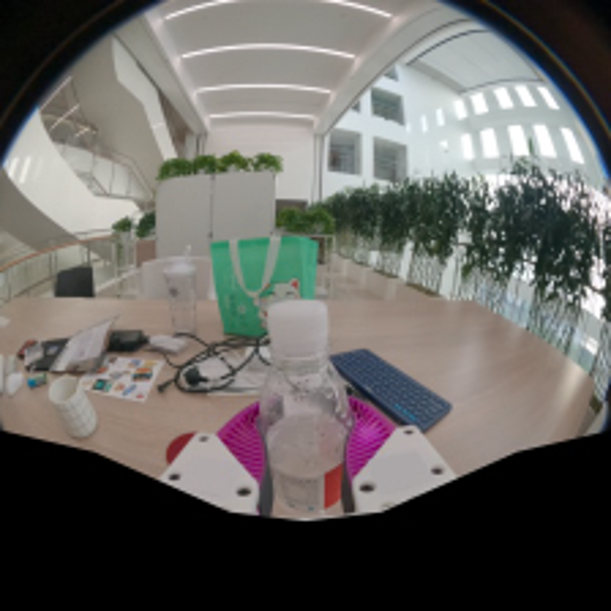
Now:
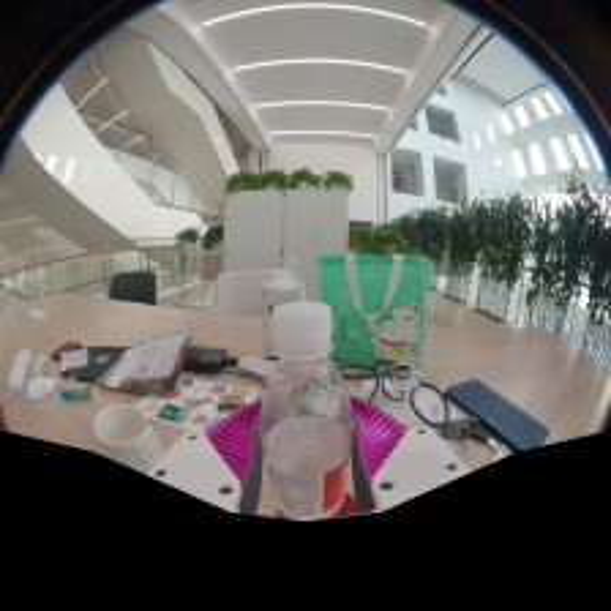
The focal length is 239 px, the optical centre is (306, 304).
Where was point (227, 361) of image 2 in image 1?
[142, 340]
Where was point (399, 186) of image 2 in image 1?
[336, 166]
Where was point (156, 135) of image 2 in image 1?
[100, 125]
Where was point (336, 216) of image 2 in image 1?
[263, 198]
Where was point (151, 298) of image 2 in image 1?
[89, 292]
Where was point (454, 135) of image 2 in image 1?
[398, 116]
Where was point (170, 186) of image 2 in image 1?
[109, 176]
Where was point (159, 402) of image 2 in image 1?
[92, 377]
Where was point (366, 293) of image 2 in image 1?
[249, 272]
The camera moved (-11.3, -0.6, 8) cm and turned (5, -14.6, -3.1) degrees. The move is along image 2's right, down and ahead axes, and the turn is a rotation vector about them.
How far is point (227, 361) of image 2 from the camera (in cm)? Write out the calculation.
Match in image 1: (142, 340)
Lens distortion: too large to triangulate
Depth by eye ≈ 48.9 cm
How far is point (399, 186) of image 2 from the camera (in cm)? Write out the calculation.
Match in image 1: (336, 166)
Lens distortion: too large to triangulate
Depth by eye ≈ 614.4 cm
